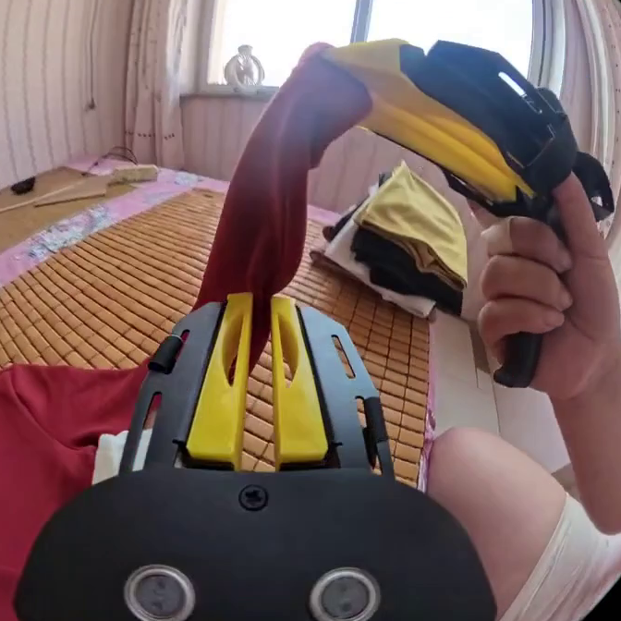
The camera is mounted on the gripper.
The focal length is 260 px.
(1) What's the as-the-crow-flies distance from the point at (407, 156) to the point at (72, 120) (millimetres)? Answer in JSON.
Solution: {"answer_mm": 1862}
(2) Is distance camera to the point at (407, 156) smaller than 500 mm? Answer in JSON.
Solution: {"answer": false}
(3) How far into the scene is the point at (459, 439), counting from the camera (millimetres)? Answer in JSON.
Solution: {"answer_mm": 335}
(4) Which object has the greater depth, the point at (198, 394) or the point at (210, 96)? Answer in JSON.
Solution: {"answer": "point at (210, 96)"}
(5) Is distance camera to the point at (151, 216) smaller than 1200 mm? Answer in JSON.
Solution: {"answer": true}
